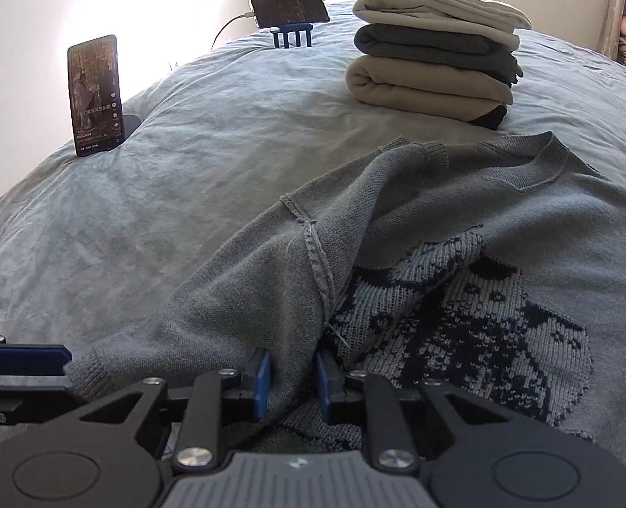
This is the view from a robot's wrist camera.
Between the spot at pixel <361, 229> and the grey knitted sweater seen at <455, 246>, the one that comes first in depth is the spot at pixel <361, 229>.
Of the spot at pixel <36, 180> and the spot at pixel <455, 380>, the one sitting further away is the spot at pixel <36, 180>.
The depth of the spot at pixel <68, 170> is 34.1 cm.
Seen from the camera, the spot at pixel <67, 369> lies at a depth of 12.3 cm.
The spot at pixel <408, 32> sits 30.1 cm from the camera.
